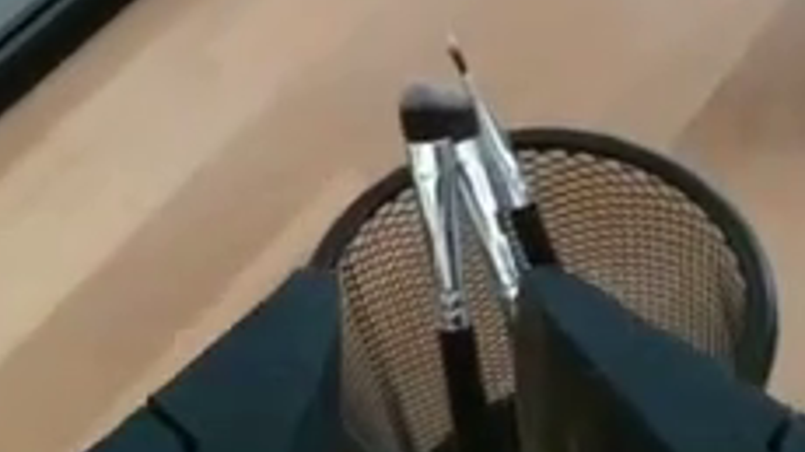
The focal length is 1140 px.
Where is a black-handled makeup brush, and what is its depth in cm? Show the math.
Pixel: (439, 120)
Edge pixels: (437, 84), (452, 427)
Apparent span = sqrt((452 - 437)**2 + (427 - 84)**2) = 343 px
Physical span ~ 7.1 cm
Distance = focal length * physical span / apparent span = 1140 * 7.1 / 343 = 23.6 cm
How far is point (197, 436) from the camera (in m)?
0.071
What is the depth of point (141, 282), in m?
0.387
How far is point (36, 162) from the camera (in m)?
0.445
